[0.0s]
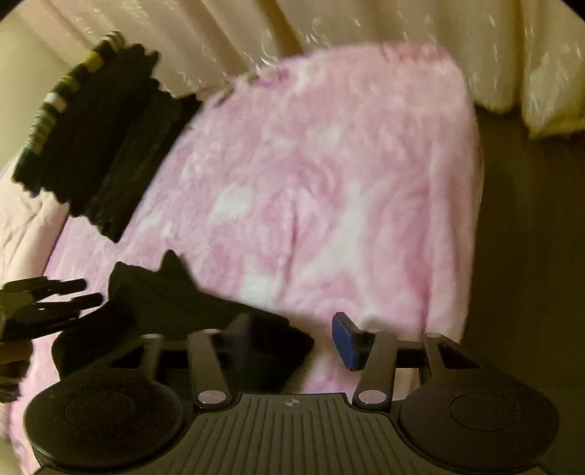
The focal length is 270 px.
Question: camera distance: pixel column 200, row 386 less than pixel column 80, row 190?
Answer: Yes.

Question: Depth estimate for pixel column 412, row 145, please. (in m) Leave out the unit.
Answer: 0.224

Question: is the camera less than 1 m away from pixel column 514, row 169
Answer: Yes.

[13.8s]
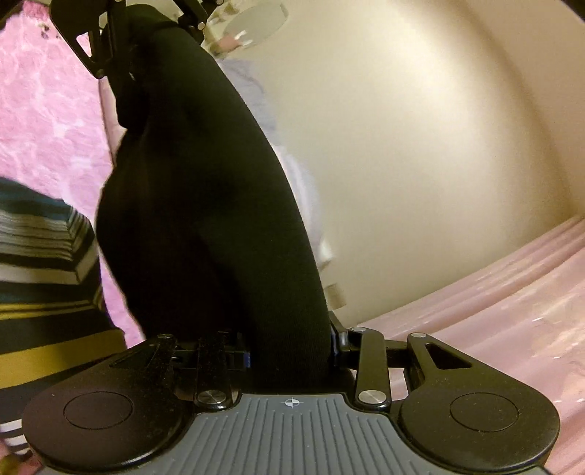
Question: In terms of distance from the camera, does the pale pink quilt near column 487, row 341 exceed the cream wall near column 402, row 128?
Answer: No.

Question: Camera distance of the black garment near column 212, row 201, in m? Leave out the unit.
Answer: 0.106

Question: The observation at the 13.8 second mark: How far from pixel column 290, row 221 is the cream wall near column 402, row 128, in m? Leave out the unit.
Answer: 1.717

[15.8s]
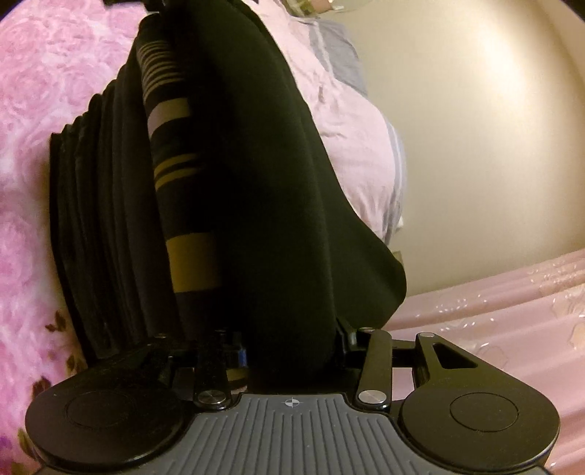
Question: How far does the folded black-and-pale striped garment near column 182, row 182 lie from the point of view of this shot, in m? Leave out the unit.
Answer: 0.109

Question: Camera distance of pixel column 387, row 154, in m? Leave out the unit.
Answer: 1.228

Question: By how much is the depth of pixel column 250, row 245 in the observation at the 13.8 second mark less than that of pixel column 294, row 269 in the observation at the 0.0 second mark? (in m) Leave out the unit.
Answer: 0.119

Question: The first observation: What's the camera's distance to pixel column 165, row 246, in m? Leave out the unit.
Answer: 0.322

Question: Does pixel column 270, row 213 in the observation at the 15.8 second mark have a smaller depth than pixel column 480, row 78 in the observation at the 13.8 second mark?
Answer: Yes.

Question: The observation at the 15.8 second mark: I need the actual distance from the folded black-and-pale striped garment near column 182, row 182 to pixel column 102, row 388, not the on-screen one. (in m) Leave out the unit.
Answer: 0.088

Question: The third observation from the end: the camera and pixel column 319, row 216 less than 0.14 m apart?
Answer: No.

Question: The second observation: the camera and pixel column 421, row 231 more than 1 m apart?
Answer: Yes.

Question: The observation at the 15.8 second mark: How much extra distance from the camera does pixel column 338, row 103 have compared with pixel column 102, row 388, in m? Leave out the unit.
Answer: 1.022

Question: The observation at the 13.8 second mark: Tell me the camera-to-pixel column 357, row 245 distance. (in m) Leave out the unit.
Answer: 1.727

